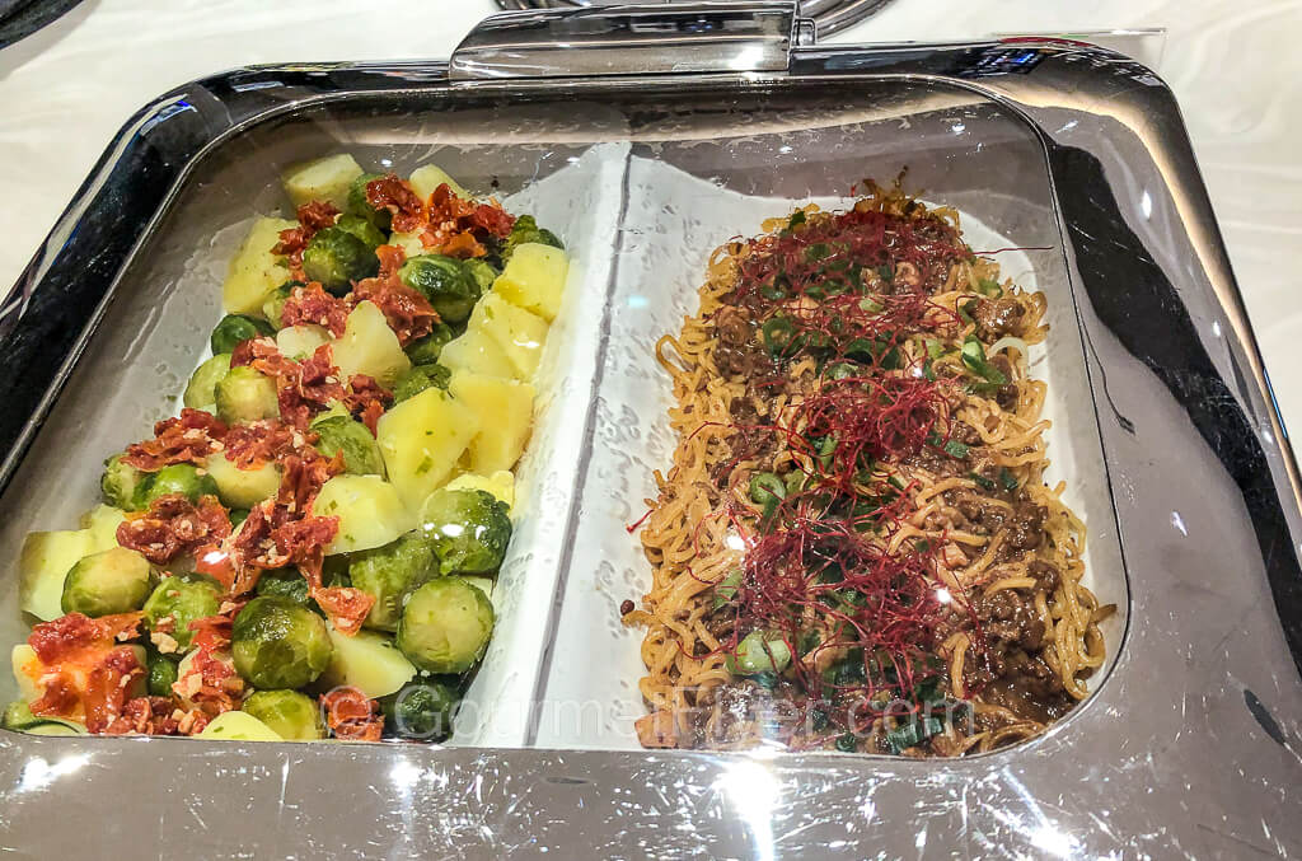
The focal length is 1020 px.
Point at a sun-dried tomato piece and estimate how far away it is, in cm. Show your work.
Position in the image: (174, 528)
Edge pixels: (117, 539), (229, 518)
Apparent size = √((229 - 117)² + (539 - 518)²) = 114 px
Actual size ≈ 4.0 cm
Distance = focal length · actual size / apparent size = 1020 · 4.0 / 114 = 35.8 cm
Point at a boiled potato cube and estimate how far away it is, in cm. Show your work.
Position in the image: (425, 441)
Edge pixels: (398, 494), (448, 394)
Apparent size = √((448 - 398)² + (494 - 394)²) = 112 px
Actual size ≈ 4.1 cm
Distance = focal length · actual size / apparent size = 1020 · 4.1 / 112 = 37.3 cm
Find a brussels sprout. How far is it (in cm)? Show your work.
Position in the image: (445, 626)
Edge pixels: (415, 663), (476, 589)
Apparent size = √((476 - 415)² + (663 - 589)²) = 96 px
Actual size ≈ 3.1 cm
Distance = focal length · actual size / apparent size = 1020 · 3.1 / 96 = 32.9 cm
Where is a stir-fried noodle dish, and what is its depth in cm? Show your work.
Position in the image: (862, 500)
Edge pixels: (866, 750), (870, 183)
Apparent size = √((870 - 866)² + (750 - 183)²) = 567 px
Actual size ≈ 18.6 cm
Distance = focal length · actual size / apparent size = 1020 · 18.6 / 567 = 33.5 cm
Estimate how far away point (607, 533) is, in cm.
36.0
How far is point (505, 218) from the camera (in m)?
0.450
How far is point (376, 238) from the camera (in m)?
0.447
